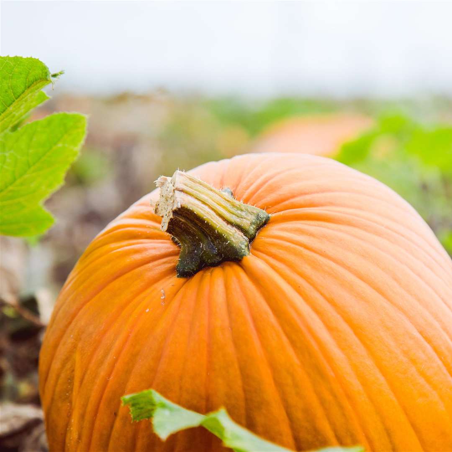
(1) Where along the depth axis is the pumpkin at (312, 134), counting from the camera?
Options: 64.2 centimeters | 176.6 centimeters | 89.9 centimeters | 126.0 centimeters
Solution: 176.6 centimeters
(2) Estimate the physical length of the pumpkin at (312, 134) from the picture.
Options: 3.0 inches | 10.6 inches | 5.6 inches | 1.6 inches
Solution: 10.6 inches
